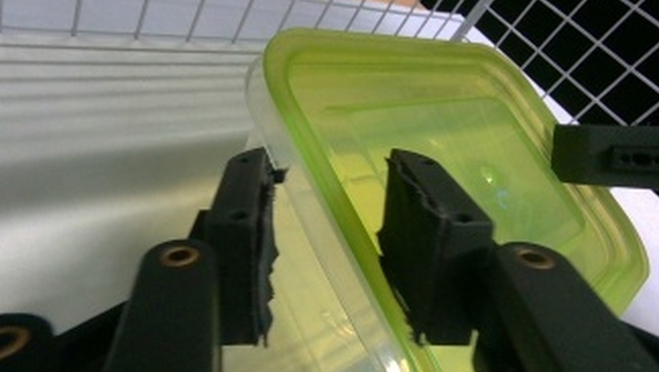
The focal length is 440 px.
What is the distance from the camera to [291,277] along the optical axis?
148 millimetres

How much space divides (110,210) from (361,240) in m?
0.08

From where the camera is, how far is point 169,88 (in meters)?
0.17

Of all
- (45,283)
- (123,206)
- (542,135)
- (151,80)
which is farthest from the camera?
(542,135)

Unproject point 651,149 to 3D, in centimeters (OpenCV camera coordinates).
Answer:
(11.9, -1.4, 17.4)

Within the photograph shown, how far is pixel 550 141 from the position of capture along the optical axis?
20.1 cm

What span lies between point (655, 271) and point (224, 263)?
14.06 inches

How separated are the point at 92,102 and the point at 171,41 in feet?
0.20

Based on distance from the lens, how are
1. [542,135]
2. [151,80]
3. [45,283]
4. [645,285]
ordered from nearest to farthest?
[45,283] → [151,80] → [542,135] → [645,285]

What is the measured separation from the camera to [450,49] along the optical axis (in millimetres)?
191

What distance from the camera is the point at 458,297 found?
0.07m

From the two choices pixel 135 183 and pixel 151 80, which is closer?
pixel 135 183

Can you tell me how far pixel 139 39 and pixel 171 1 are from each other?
5.1 centimetres

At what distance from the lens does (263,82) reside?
0.11 meters

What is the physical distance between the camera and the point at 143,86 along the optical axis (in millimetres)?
166

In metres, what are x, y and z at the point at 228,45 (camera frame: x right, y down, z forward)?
(-0.051, -0.070, 0.215)

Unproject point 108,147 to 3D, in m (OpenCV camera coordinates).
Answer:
(-0.074, -0.013, 0.140)

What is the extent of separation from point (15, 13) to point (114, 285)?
0.399 feet

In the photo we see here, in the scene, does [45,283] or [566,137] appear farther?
[566,137]

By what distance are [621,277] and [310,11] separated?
23.2 cm

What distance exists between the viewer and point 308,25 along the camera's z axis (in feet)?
0.93

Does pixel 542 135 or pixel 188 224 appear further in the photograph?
pixel 542 135

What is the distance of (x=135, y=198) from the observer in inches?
5.28
